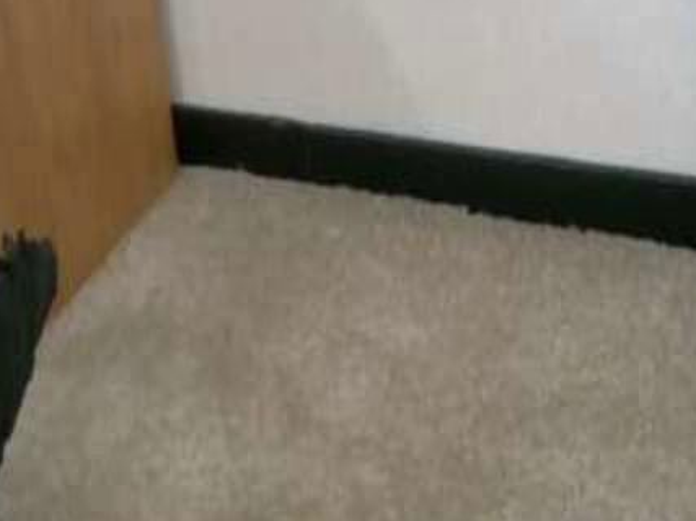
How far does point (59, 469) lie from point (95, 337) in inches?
4.87

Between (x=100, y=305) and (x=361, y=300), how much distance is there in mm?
230

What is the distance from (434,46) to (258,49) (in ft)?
0.592

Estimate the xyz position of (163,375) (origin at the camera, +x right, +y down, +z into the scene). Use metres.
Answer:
(-0.147, 0.069, 0.630)

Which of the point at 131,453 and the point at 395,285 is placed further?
the point at 395,285

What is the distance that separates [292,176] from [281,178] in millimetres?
14

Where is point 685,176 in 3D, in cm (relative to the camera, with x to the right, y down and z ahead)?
(28.9, -5.4, 69.2)

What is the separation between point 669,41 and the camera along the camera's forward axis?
649 mm

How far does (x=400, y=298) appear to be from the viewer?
68.2 centimetres

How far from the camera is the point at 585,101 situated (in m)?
0.695

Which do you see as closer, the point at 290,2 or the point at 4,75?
the point at 4,75

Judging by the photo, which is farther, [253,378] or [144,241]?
[144,241]

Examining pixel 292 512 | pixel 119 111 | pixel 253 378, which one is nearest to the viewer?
pixel 292 512

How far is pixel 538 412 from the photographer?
1.897 feet

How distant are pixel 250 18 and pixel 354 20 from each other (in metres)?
0.109

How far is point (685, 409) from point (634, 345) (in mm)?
61

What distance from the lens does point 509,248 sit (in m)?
0.722

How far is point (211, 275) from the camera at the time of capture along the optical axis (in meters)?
0.721

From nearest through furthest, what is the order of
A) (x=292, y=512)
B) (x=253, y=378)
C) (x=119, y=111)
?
1. (x=292, y=512)
2. (x=253, y=378)
3. (x=119, y=111)

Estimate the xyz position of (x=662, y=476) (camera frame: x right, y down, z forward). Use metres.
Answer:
(0.206, 0.107, 0.528)

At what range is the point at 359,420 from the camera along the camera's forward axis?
1.903 feet

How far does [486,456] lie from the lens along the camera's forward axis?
550 millimetres

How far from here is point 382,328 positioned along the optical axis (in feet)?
2.148
